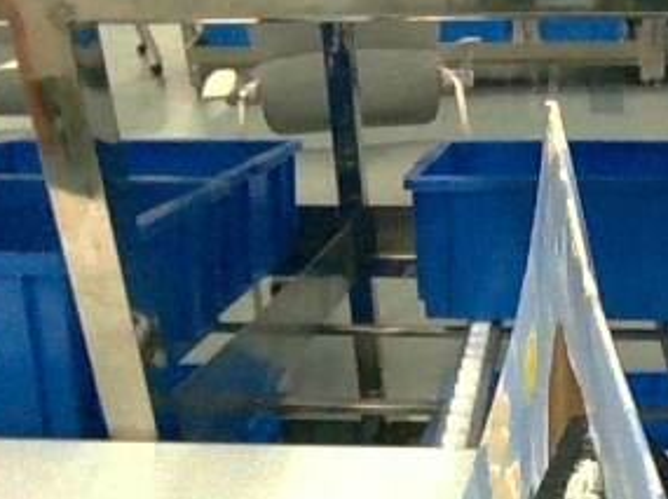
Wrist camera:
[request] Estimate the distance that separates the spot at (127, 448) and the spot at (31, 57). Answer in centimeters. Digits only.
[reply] 28.2
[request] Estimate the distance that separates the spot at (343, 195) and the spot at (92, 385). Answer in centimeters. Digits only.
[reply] 61.7
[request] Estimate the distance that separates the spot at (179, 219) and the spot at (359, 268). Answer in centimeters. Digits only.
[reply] 47.9
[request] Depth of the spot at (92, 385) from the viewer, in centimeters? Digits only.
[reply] 82.4
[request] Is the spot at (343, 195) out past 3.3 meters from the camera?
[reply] no
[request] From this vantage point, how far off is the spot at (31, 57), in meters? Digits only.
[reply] 0.608
